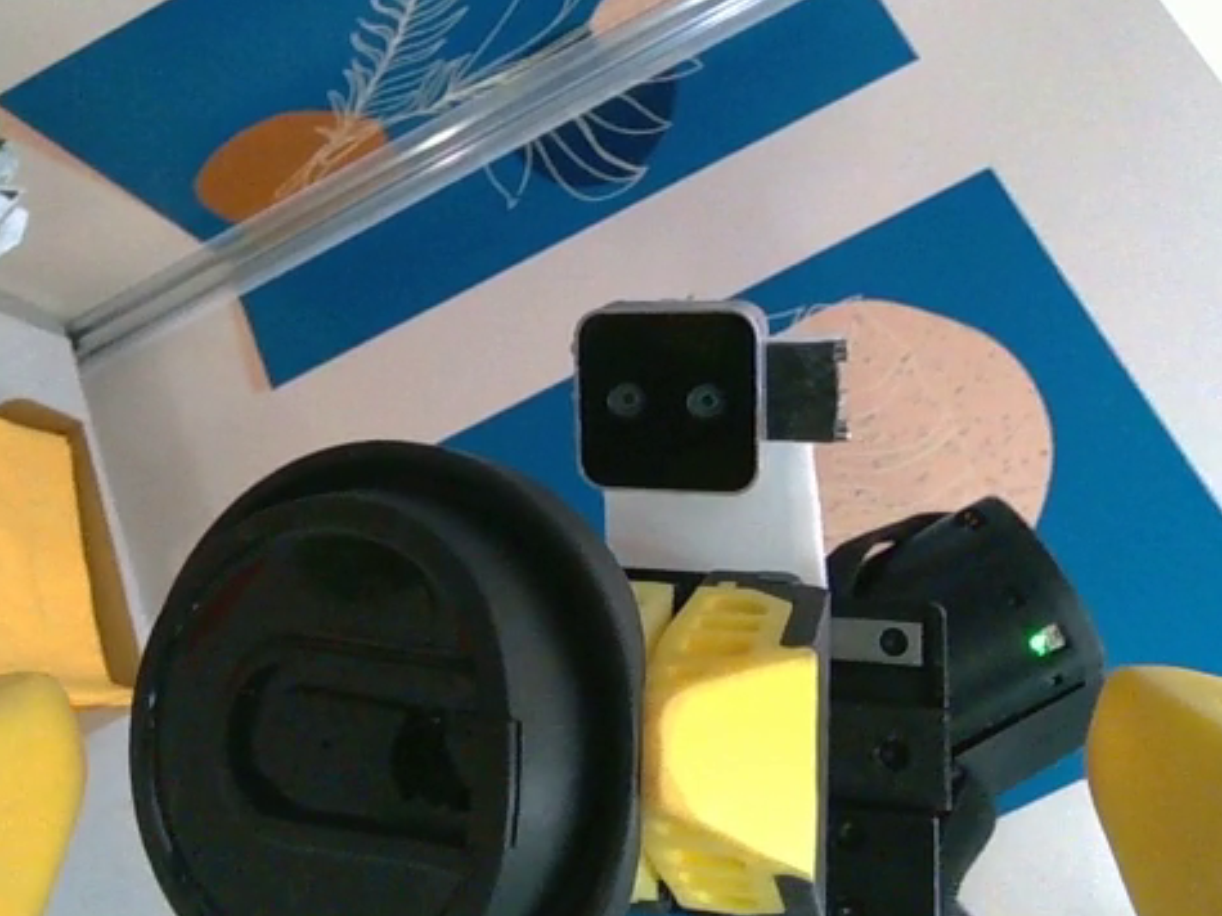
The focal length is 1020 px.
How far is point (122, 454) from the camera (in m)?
0.893
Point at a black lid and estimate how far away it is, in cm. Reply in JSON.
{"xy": [384, 721], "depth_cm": 13.1}
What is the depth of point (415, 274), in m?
0.885
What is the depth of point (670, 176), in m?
0.857
